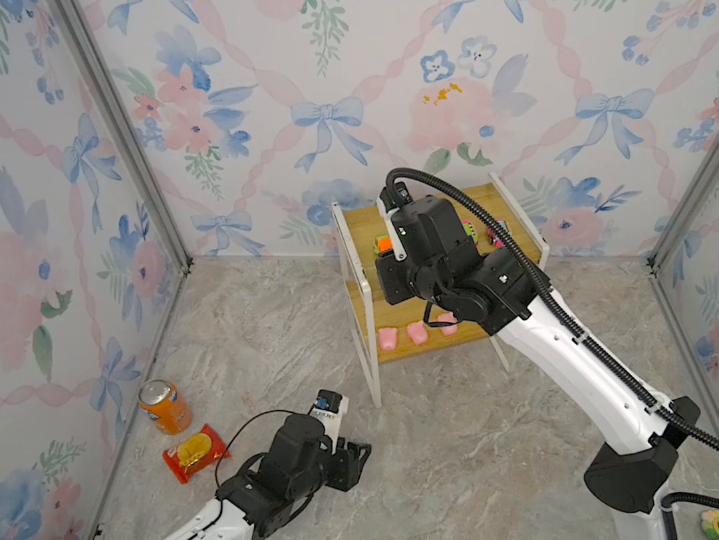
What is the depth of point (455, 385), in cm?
100.8
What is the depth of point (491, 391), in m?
1.00
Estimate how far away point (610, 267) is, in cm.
121.5
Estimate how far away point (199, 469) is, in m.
0.89
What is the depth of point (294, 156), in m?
1.04
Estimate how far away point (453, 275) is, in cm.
52.7
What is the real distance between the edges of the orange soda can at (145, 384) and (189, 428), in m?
0.12
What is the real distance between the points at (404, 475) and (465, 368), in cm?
26.2
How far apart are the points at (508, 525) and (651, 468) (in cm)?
43.7
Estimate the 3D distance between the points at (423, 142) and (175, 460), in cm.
77.2
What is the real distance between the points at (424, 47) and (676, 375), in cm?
81.5
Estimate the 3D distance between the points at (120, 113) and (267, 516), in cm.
79.3
